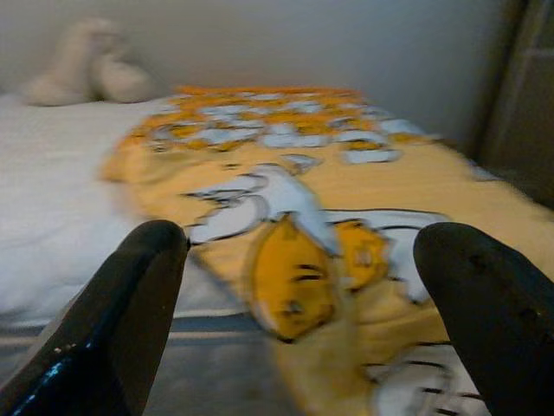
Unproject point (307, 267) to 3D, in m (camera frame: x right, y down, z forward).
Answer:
(0.038, 0.075, 0.428)

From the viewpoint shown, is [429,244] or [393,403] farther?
[393,403]

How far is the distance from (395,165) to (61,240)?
24.27 inches

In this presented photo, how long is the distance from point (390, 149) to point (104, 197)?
0.614 metres

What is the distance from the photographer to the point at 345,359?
0.452 m

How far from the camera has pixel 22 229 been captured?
1.775 feet

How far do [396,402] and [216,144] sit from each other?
0.644 meters

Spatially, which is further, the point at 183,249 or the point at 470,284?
the point at 183,249

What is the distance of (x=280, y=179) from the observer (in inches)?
21.71

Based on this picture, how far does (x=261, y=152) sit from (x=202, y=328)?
448mm

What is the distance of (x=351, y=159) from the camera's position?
76.1cm

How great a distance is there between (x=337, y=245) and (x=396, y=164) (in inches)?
13.26

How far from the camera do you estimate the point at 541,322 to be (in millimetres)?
60

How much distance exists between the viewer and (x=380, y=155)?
0.776 meters

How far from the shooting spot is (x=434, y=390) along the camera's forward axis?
1.557 feet

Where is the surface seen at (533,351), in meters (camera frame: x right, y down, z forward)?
(0.046, 0.026, 0.062)

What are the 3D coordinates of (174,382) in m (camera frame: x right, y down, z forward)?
(-0.148, 0.255, 0.505)

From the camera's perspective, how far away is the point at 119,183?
0.680 m

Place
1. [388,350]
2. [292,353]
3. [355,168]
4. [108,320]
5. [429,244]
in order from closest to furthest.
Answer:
[108,320]
[429,244]
[292,353]
[388,350]
[355,168]

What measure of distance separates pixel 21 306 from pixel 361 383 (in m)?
0.471

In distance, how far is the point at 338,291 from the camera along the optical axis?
0.442 meters

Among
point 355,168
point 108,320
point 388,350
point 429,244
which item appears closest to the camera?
point 108,320

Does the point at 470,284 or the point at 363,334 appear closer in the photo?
the point at 470,284
